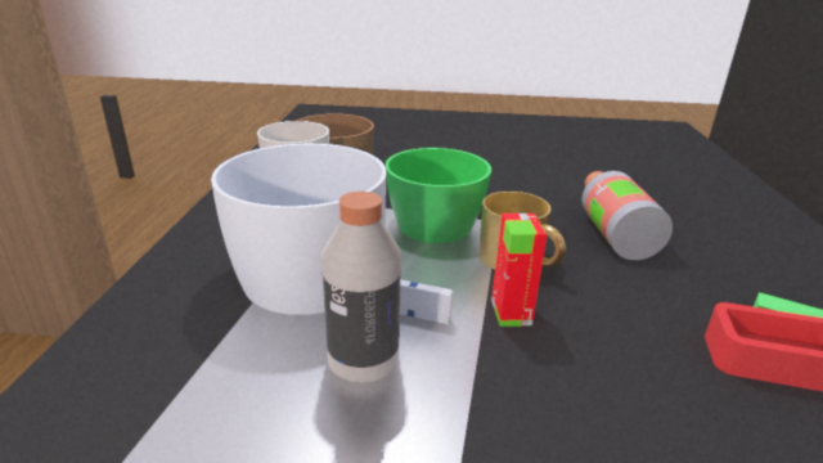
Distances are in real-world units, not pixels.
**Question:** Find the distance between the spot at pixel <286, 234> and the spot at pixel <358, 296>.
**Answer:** roughly 9.7 cm

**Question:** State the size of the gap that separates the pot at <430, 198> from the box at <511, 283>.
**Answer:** roughly 10.3 cm

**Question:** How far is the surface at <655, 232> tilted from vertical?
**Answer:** roughly 0°

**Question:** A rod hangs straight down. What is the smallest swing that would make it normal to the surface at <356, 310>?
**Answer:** roughly 90°

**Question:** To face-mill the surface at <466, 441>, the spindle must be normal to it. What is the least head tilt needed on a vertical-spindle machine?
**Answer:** roughly 4°

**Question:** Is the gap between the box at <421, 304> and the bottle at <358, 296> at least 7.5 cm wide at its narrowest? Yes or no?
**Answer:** no

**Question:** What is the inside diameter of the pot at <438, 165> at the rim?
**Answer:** roughly 11.5 cm

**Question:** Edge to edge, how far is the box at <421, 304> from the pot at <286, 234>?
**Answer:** roughly 3.4 cm

